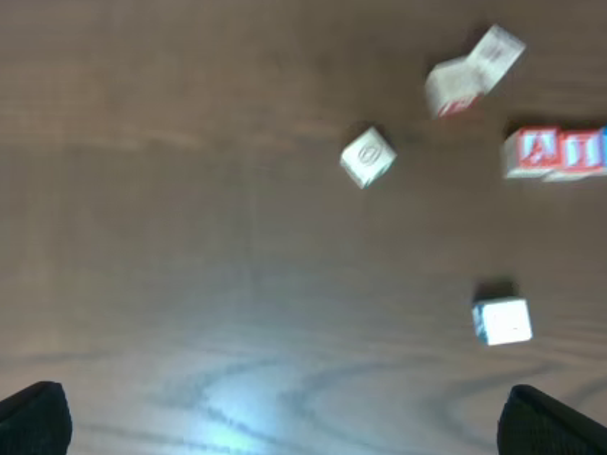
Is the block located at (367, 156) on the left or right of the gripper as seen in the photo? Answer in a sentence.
The lateral correction needed for the block located at (367, 156) is to the right.
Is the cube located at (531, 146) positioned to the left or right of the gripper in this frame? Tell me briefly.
The cube located at (531, 146) lies to the gripper's right.
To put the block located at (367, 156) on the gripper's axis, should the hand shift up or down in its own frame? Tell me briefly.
Move the gripper down.
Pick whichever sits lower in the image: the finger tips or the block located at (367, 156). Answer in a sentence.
In the image, the finger tips appear lower than the block located at (367, 156).
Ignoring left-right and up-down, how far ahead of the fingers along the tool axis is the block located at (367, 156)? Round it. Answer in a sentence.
Along the tool axis, the block located at (367, 156) sits beyond the tool tip by 29cm.
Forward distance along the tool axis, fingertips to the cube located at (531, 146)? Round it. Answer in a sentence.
The gripper's remaining advance to be level with the cube located at (531, 146) is 28cm.
